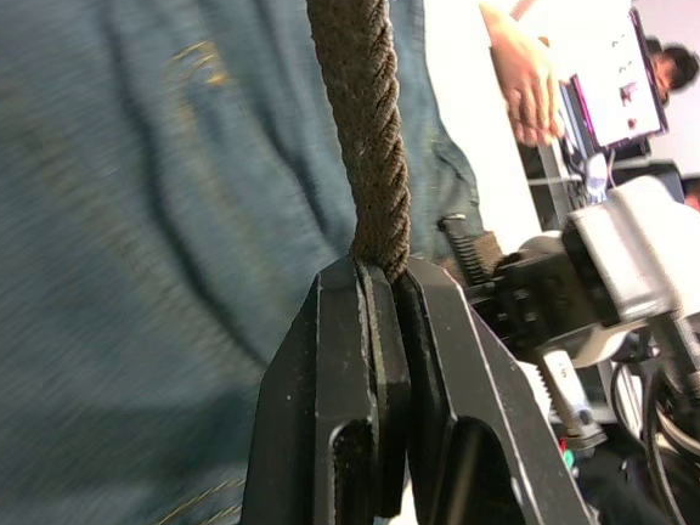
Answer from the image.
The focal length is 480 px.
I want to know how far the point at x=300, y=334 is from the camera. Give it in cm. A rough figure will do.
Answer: approx. 7cm
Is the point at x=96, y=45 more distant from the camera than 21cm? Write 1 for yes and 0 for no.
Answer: 0
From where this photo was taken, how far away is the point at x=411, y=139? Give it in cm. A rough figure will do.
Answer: approx. 33cm
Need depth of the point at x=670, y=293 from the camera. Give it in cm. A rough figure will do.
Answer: approx. 15cm
